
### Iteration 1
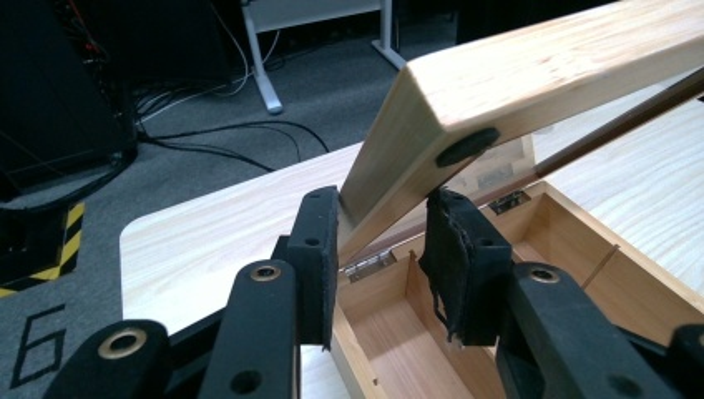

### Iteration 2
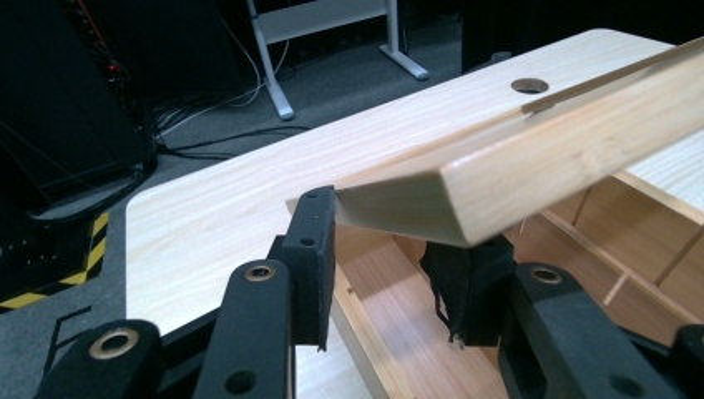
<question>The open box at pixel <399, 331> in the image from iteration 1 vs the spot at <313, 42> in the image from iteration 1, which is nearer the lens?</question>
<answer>The open box at pixel <399, 331> in the image from iteration 1.</answer>
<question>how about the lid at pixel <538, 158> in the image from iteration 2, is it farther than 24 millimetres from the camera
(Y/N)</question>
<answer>Y.</answer>
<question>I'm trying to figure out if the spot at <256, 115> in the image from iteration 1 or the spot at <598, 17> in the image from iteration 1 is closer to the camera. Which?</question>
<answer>The spot at <598, 17> in the image from iteration 1.</answer>
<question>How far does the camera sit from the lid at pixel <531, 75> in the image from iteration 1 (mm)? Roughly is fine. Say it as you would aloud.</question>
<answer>Sixty-three millimetres.</answer>
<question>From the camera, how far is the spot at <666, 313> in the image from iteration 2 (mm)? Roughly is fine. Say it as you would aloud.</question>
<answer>One hundred eighty-eight millimetres.</answer>
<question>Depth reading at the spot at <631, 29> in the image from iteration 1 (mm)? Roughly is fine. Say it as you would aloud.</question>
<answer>Sixty-eight millimetres.</answer>
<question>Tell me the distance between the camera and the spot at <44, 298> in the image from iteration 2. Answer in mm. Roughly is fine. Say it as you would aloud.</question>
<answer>One thousand one hundred twenty-six millimetres.</answer>
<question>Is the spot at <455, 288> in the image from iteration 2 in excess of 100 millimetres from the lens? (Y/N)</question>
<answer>N.</answer>
